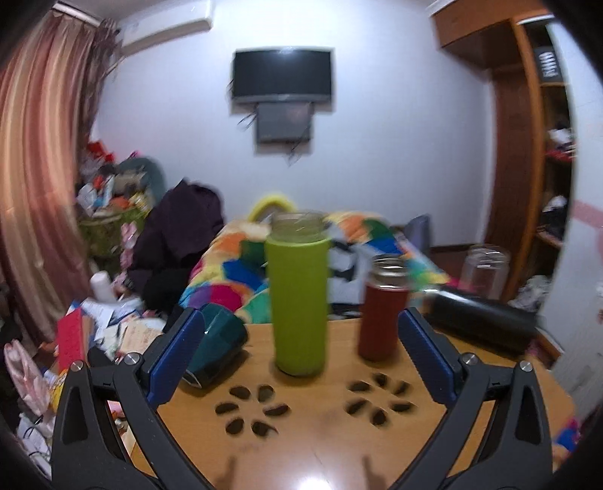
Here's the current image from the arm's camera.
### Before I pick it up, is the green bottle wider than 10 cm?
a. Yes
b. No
b. No

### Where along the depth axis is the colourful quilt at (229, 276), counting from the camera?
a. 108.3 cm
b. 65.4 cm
b. 65.4 cm

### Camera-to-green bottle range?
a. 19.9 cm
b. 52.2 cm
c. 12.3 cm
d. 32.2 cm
a. 19.9 cm

